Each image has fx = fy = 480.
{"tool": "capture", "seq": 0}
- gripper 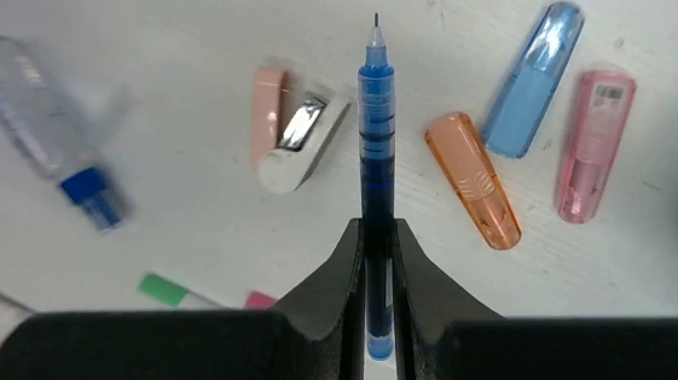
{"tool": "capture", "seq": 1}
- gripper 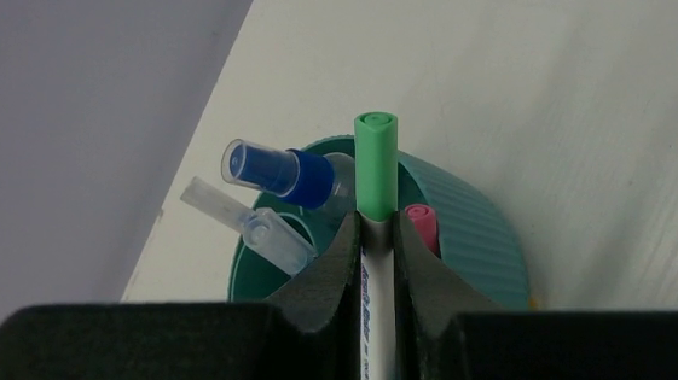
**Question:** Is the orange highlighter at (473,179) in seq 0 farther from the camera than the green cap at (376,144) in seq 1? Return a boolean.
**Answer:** True

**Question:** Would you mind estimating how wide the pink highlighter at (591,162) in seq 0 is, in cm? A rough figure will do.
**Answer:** 3 centimetres.

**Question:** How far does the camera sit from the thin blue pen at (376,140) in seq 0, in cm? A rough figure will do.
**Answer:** 12 centimetres.

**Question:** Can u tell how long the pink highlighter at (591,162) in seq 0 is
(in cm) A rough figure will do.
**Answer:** 8 centimetres.

